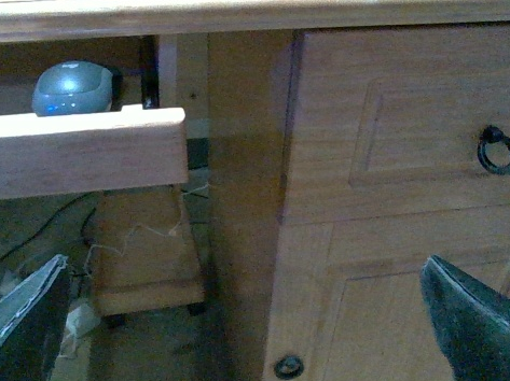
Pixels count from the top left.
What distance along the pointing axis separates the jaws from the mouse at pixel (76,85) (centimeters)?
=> 20.3 cm
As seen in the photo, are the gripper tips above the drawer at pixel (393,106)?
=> no
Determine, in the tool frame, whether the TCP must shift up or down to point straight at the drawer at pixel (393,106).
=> down
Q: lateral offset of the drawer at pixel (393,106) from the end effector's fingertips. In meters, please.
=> 0.156 m to the right
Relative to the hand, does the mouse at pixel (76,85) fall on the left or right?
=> left
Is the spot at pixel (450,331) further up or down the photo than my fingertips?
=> down
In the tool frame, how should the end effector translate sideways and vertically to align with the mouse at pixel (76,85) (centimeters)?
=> 9.7 cm to the left; 2.1 cm down
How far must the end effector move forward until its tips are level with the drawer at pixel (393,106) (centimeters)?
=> 28.6 cm
